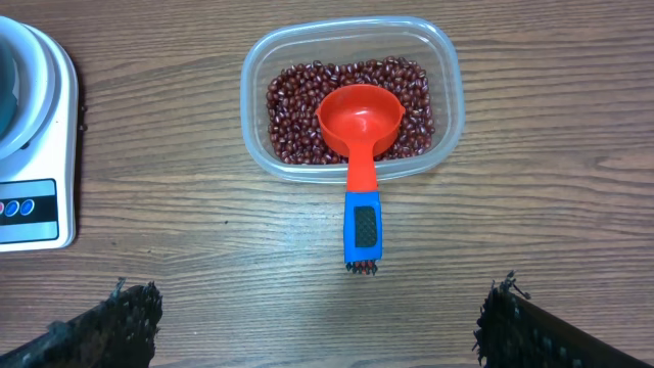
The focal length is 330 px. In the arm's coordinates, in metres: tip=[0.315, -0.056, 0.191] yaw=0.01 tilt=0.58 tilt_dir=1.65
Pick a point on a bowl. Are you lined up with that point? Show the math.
Bowl: at (348, 40)
Spot straight below the gripper: (334, 255)
Error right in the image ≈ 0.012 m
Error up in the image ≈ 0.167 m
Image right, in the arm's axes = (cos(yaw), sin(yaw)) = (cos(0.01), sin(0.01)) = (1.000, 0.010)
Image up, in the arm's axes = (-sin(yaw), cos(yaw)) = (-0.010, 1.000)
Move = error right * image right + error up * image up = 0.012 * (1.000, 0.010) + 0.167 * (-0.010, 1.000) = (0.010, 0.167) m
Goal = tip + move = (0.315, -0.056) + (0.010, 0.167) = (0.325, 0.111) m
Length of the move = sqrt(0.010^2 + 0.167^2) = 0.167 m
Lined up (within 0.02 m)? 0.167 >= 0.02, so no
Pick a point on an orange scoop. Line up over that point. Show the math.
Orange scoop: at (360, 111)
Spot straight below the gripper: (334, 255)
Error right in the image ≈ 0.022 m
Error up in the image ≈ 0.123 m
Image right, in the arm's axes = (cos(yaw), sin(yaw)) = (cos(0.01), sin(0.01)) = (1.000, 0.010)
Image up, in the arm's axes = (-sin(yaw), cos(yaw)) = (-0.010, 1.000)
Move = error right * image right + error up * image up = 0.022 * (1.000, 0.010) + 0.123 * (-0.010, 1.000) = (0.021, 0.123) m
Goal = tip + move = (0.315, -0.056) + (0.021, 0.123) = (0.336, 0.067) m
Length of the move = sqrt(0.021^2 + 0.123^2) = 0.125 m
Lined up before moving (within 0.02 m)? 0.125 >= 0.02, so no
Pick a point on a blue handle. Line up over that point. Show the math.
Blue handle: at (362, 228)
Spot straight below the gripper: (334, 255)
Error right in the image ≈ 0.018 m
Error up in the image ≈ 0.023 m
Image right, in the arm's axes = (cos(yaw), sin(yaw)) = (cos(0.01), sin(0.01)) = (1.000, 0.010)
Image up, in the arm's axes = (-sin(yaw), cos(yaw)) = (-0.010, 1.000)
Move = error right * image right + error up * image up = 0.018 * (1.000, 0.010) + 0.023 * (-0.010, 1.000) = (0.018, 0.023) m
Goal = tip + move = (0.315, -0.056) + (0.018, 0.023) = (0.333, -0.033) m
Length of the move = sqrt(0.018^2 + 0.023^2) = 0.029 m
Lined up before moving (within 0.02 m)? 0.029 >= 0.02, so no
